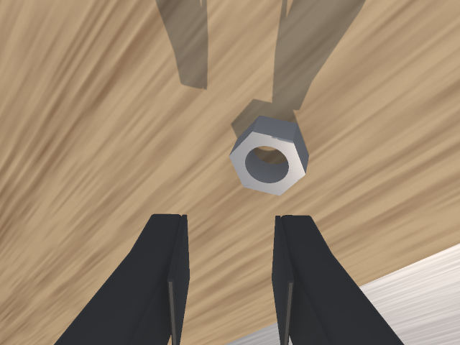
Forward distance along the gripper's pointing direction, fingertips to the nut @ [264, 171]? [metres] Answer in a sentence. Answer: Measured along the approach axis, the fingertips are short of the nut @ [264, 171] by 0.052 metres.
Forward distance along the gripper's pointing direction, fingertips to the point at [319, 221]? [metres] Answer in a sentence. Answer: Measured along the approach axis, the fingertips are short of the point at [319, 221] by 0.057 metres.
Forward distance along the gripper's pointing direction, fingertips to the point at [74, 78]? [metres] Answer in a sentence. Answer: Measured along the approach axis, the fingertips are short of the point at [74, 78] by 0.073 metres.
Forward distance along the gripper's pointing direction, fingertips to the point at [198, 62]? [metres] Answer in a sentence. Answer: Measured along the approach axis, the fingertips are short of the point at [198, 62] by 0.058 metres.
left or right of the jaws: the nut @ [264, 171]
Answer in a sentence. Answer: The nut @ [264, 171] is positioned to the gripper's right.
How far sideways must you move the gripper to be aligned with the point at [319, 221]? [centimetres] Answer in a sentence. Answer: The sideways correction needed to align the end effector with the point at [319, 221] is 3.9 centimetres right.
